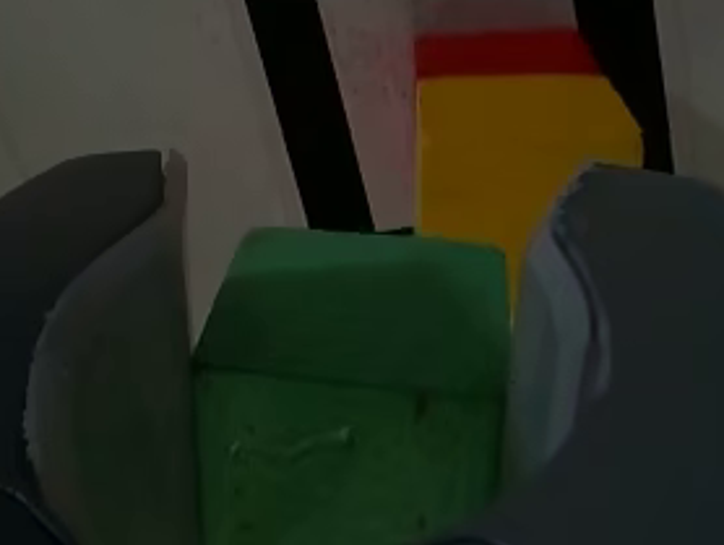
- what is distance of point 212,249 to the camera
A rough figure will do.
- 300 mm
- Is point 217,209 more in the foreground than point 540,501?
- no
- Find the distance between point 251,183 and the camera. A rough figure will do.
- 291 mm
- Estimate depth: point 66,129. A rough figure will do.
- 284 mm
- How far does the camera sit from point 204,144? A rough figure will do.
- 285 mm
